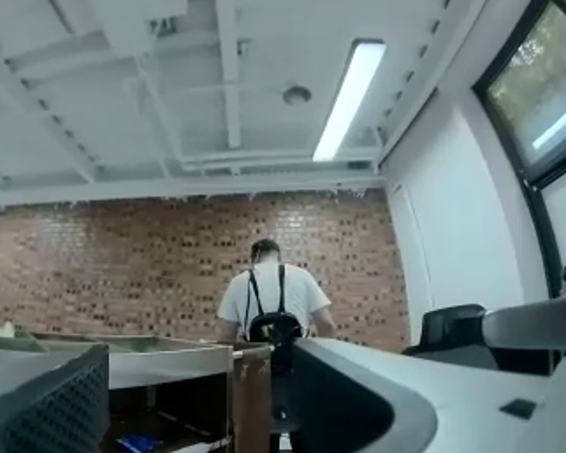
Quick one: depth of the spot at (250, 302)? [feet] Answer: 4.5
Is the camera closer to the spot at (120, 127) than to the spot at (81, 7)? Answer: no
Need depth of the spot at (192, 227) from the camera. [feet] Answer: 9.0
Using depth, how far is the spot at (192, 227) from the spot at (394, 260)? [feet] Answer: 7.2
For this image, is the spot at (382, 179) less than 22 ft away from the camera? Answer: yes
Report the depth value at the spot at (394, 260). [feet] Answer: 9.5
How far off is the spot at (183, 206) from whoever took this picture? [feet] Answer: 9.2
